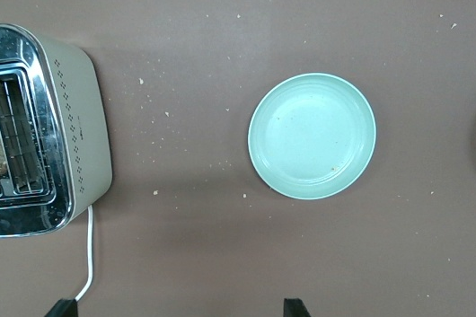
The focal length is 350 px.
**Question:** With sorted(objs, key=lambda o: -o.x), would the toaster located at column 36, row 85 appear after or before a detection at the image's centre column?
(A) after (B) before
**Answer:** A

**Question:** If the gripper slid straight sideways into the toaster located at column 36, row 85, which side of the toaster located at column 36, row 85, as the camera sees it, would take the hit, left or right?
(A) right (B) left
**Answer:** A

